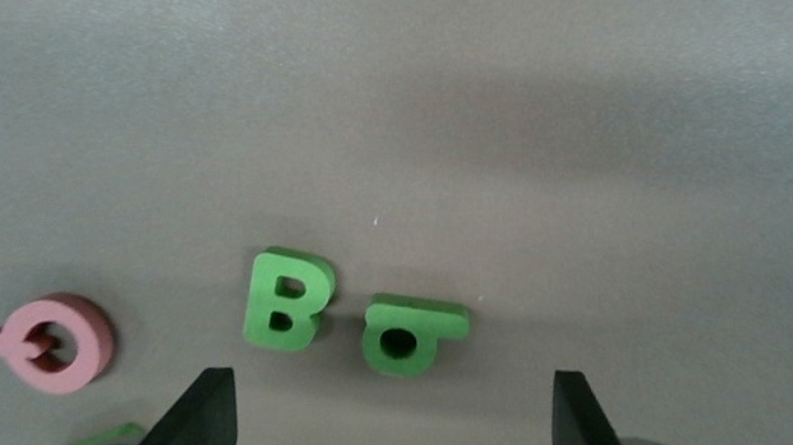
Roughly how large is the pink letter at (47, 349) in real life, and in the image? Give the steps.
True span ≈ 3.4 cm
Edge pixels: (18, 375), (97, 309)
Span in pixels = √((97 - 18)² + (375 - 309)²) = 103 px
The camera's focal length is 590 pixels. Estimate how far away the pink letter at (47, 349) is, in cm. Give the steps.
Depth = focal length · true span / span in pixels = 590 · 3.4 / 103 = 19.5 cm
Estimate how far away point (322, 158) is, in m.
0.184
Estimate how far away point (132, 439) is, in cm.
20.1
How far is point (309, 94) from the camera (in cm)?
18.0
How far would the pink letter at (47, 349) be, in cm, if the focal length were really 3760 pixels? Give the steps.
Depth = focal length · true span / span in pixels = 3760 · 3.4 / 103 = 124.1 cm
